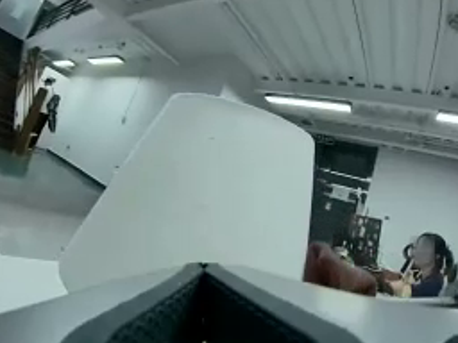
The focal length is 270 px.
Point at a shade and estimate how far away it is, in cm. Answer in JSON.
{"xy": [208, 184], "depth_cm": 17.6}
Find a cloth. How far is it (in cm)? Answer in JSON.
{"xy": [342, 267], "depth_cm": 20.2}
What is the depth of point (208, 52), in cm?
388.5
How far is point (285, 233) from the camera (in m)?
0.17
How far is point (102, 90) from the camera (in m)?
5.12
